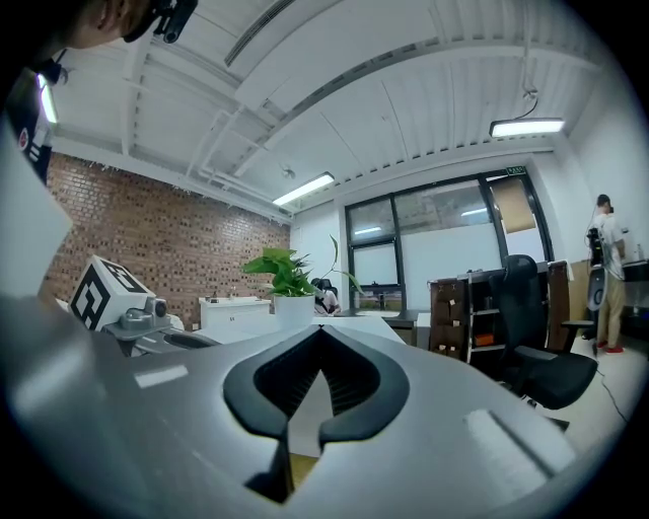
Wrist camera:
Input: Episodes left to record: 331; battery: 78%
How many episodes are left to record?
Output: 331 episodes
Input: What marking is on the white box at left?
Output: It has a bold black geometric pattern, like a large fiducial marker.
Input: Now find how far the spot at pixel 307,291 is from the spot at pixel 216,220. Give it in metres. Use a full sentence.
Output: The spot at pixel 216,220 and the spot at pixel 307,291 are 2.7 m apart.
Input: depth from camera for the plant seen at 286,275
Give it in metres. Use a full sentence.
Output: Looking through the camera, the plant seen at 286,275 is about 0.3 m away.
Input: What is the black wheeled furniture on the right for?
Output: Sitting on
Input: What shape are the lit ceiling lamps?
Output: Long and rectangular
